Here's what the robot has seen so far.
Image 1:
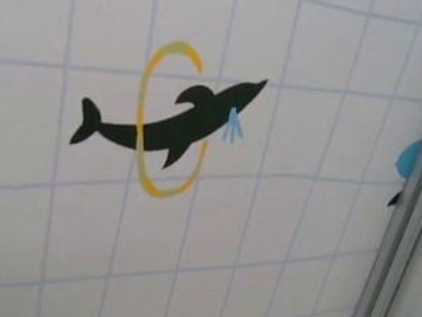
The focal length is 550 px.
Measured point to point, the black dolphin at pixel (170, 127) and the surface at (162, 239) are 10.4cm apart.
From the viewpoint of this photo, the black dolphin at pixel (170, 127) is 45.4cm away.
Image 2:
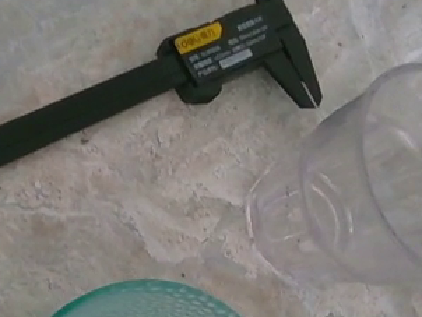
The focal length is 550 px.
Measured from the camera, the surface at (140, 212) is 24.6cm away.
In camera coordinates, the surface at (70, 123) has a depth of 23.6cm.
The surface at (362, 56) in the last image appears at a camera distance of 34.8cm.
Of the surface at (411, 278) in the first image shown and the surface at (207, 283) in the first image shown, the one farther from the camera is the surface at (411, 278) in the first image shown.
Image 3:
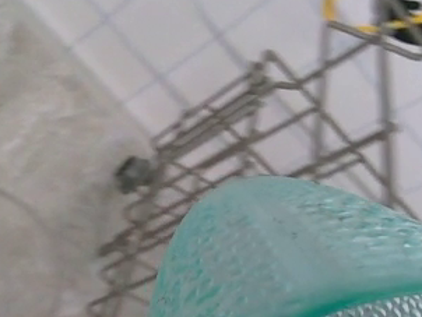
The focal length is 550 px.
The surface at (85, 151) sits 46.3cm from the camera.
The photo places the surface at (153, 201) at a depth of 45.9cm.
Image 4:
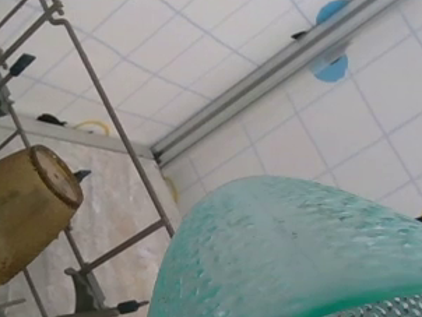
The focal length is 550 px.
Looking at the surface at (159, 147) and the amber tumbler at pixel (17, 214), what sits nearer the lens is the amber tumbler at pixel (17, 214).
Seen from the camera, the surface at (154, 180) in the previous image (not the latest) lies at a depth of 45.9cm.
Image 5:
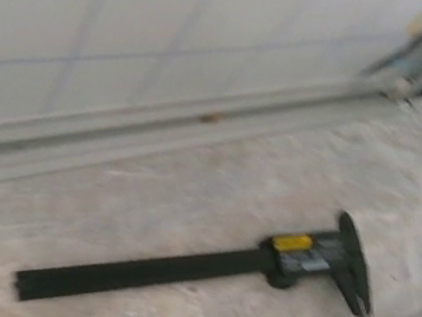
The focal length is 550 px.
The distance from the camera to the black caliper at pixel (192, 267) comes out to 32.2cm.
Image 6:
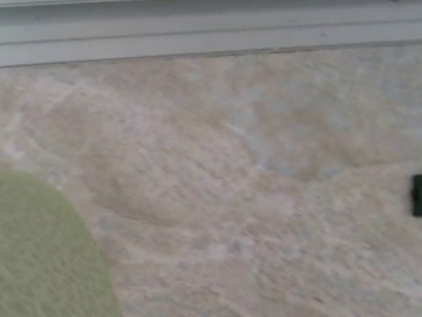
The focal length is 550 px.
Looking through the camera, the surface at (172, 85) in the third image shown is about 53.4cm away.
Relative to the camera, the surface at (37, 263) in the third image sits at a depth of 37.1cm.
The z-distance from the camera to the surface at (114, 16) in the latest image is 24.1cm.
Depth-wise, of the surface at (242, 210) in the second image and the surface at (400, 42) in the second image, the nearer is the surface at (242, 210) in the second image.
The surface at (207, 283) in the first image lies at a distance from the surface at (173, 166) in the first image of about 14.0cm.
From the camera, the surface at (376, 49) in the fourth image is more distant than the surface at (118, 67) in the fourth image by 12.5cm.
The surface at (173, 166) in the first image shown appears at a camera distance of 46.9cm.
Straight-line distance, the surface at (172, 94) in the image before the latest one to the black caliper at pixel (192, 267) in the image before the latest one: 15.4cm.
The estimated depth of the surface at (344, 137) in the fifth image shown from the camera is 46.2cm.
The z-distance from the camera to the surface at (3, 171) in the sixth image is 17.8cm.
